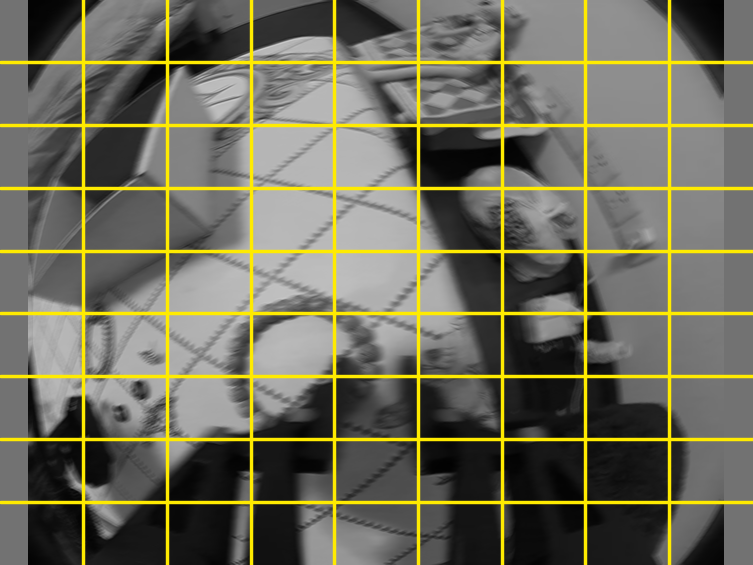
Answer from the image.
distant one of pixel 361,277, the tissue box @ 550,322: The tissue box @ 550,322
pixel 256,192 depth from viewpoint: 5.2 in
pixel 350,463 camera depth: 4.1 in
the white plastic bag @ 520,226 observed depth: 16.6 in
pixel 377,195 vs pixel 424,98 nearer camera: Pixel 377,195
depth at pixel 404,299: 4.7 in
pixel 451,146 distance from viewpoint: 20.9 in
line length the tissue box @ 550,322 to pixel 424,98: 21.2 in
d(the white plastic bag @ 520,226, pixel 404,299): 16.2 in
